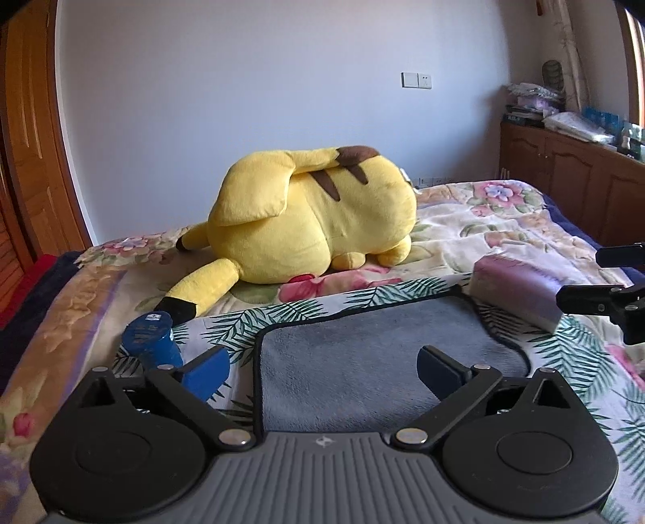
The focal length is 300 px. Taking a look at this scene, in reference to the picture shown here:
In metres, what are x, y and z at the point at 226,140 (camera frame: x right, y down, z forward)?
(-0.496, -0.694, 1.332)

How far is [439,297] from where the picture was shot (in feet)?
1.41

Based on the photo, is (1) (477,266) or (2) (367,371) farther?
(1) (477,266)

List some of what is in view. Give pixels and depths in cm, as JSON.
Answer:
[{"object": "cabinet", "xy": [573, 169], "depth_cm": 102.0}, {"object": "large yellow plush toy", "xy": [315, 226], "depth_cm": 51.0}, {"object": "blue cylinder", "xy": [153, 339], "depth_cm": 30.0}, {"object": "grey towel", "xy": [363, 355], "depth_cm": 34.0}]

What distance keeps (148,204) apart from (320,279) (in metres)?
1.38

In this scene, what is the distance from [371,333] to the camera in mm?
371

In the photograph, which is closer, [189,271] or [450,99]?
[189,271]

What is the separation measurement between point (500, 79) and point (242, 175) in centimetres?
180.3

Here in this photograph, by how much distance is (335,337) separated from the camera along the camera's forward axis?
0.37 meters

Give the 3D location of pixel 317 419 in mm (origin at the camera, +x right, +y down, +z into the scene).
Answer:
(-8, 130, 257)

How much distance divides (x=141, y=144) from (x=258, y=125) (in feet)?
2.08

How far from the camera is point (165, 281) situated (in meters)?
0.56

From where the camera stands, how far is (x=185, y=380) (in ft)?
0.33

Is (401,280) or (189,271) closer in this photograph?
(401,280)

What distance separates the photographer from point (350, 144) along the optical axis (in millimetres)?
1446

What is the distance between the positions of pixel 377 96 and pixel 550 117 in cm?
95.1

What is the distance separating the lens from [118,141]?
1.19 metres

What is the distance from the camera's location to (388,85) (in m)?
1.30
